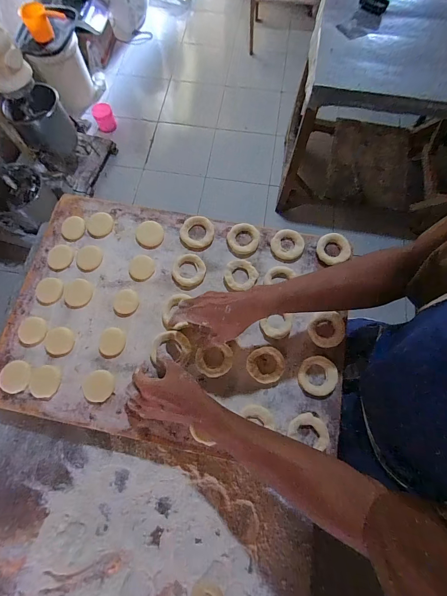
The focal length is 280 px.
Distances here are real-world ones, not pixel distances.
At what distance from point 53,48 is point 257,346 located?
7.838 feet

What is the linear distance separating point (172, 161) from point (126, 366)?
1634 millimetres

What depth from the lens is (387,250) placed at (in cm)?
41.4

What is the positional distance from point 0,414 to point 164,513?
1.107ft

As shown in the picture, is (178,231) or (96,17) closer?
(178,231)

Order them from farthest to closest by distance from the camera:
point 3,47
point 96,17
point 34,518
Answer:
point 96,17
point 3,47
point 34,518

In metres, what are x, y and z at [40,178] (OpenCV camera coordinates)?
(-0.925, -0.604, 1.434)

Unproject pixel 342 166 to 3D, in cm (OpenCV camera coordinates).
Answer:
(64.3, -70.8, 153.2)

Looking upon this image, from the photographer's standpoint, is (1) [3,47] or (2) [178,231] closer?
(2) [178,231]

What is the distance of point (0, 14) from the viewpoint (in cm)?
170.3

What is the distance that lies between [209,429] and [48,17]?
2475mm

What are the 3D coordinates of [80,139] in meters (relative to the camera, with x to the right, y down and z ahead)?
(-0.858, -0.951, 1.699)

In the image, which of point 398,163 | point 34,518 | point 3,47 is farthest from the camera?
point 398,163

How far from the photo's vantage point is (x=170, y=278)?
0.543 metres

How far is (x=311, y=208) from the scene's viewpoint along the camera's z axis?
1656 mm

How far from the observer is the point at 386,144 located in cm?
150.4

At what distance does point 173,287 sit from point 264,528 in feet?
1.406

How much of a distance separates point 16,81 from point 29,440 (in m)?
1.523

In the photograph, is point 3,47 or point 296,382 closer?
point 296,382

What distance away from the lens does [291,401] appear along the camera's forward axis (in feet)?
1.569

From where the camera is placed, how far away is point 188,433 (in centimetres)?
46.3

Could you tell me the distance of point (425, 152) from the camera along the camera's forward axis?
1568 mm

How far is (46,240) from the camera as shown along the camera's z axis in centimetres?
57.5
